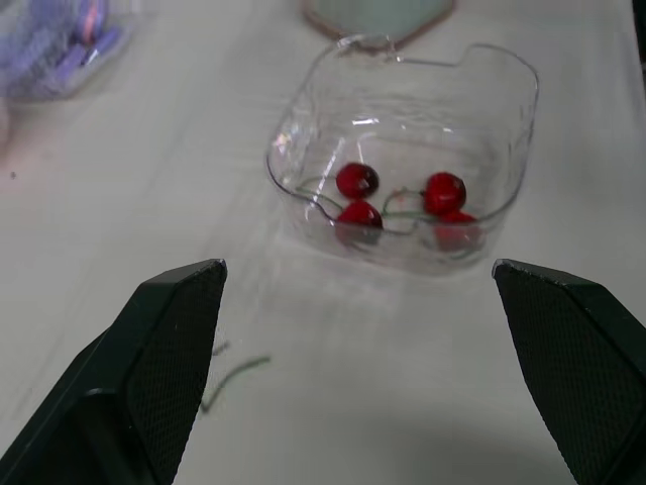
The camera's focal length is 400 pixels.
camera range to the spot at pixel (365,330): 0.240 meters
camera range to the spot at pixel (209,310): 0.088 meters
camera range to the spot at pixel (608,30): 0.353 meters
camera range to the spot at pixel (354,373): 0.226 meters
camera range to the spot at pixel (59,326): 0.277 meters
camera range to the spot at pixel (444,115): 0.324 meters
